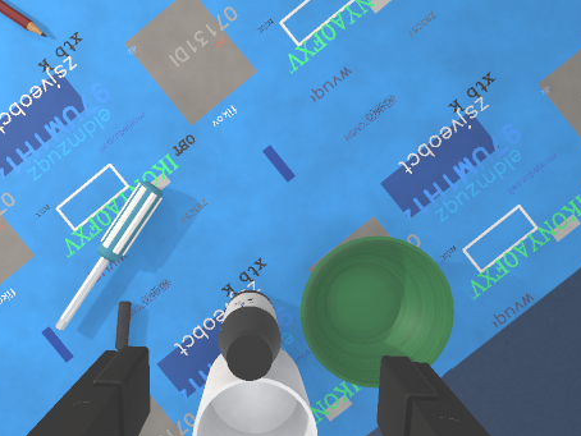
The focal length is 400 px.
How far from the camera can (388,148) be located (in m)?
0.39

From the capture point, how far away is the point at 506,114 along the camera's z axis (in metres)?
0.40

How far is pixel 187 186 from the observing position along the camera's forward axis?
0.37 meters

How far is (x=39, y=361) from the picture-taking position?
1.157 feet

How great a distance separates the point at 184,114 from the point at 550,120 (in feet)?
1.12

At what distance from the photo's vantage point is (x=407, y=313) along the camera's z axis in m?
0.38

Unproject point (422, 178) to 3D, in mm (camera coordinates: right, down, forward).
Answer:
(122, -37, 392)

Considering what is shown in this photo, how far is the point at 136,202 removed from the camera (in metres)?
0.34

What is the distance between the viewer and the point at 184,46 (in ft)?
1.22

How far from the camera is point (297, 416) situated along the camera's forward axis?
0.36 metres

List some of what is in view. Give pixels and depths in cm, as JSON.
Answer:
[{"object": "screwdriver", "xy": [117, 239], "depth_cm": 34.0}, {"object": "bowl", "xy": [375, 307], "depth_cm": 38.2}, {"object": "bottle", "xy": [250, 335], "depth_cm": 25.1}, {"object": "mug", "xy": [255, 432], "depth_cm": 36.9}]

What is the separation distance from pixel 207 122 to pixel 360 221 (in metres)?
0.17

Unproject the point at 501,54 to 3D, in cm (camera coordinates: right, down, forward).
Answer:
(19.3, -15.1, 40.1)
